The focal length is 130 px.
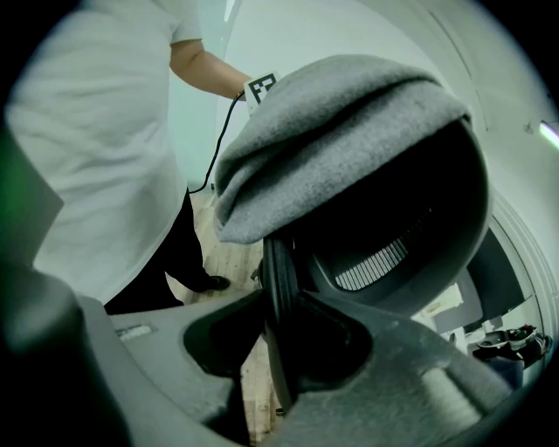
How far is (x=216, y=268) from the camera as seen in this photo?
1.09m

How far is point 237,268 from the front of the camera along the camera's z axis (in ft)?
3.75

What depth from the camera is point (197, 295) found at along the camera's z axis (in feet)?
2.96

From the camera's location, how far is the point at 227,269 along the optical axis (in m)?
1.12

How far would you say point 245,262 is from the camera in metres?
1.20

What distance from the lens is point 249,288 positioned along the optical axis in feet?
3.45

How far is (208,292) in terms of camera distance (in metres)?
0.94

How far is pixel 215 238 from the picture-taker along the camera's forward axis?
127.9 centimetres

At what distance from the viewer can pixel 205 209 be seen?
4.909 ft

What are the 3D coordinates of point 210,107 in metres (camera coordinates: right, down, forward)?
(-0.723, -1.189, 1.003)
